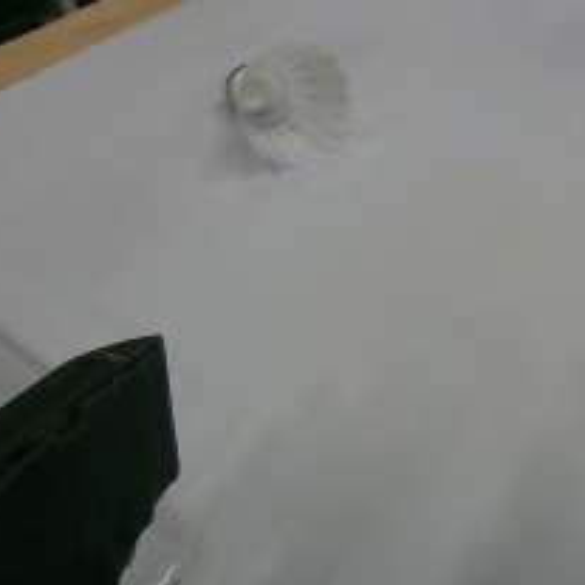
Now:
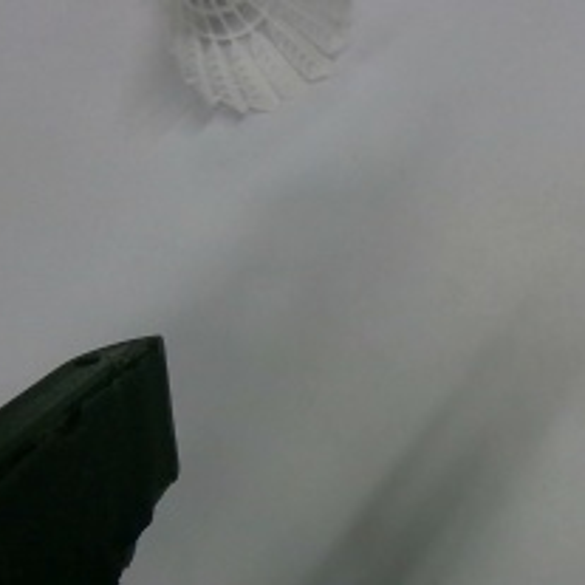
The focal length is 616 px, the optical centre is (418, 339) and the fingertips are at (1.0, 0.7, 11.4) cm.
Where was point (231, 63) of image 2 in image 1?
[272, 144]
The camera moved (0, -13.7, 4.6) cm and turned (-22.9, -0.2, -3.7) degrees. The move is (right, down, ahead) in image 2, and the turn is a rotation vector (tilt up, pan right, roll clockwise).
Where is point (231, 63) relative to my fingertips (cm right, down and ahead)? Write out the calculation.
Match in image 1: (272, 144)
Lens distortion: small
With the camera's turn undone = (272, 144) rotated by (22.9, 0.2, 3.7) degrees = (263, -199)
Disparity in y = -199 − 63 = -262 px
Pixels from centre = -199 − 339 = -538 px
Depth = (focal length × move down − pixels from centre × move ahead) / disparity = (616 × (-13.7) − (-538) × 4.6) / (-262) = (-8439.2 − (-2474.8)) / (-262) = -5964.4 / (-262) = 22.8 cm
Right of the camera = (x − centre x) × depth / focal length = (231 − 418) × 22.8 / 616 = -6.9 cm
Down from the camera = (y − centre y) × depth / focal length = (63 − 339) × 22.8 / 616 = -10.2 cm
Offset = (right, down, depth) − fingertips = (-6.9, -10.2, 22.8) − (1.0, 0.7, 11.4) = (-7.9, -10.9, 11.4) cm
Between the fingers? no
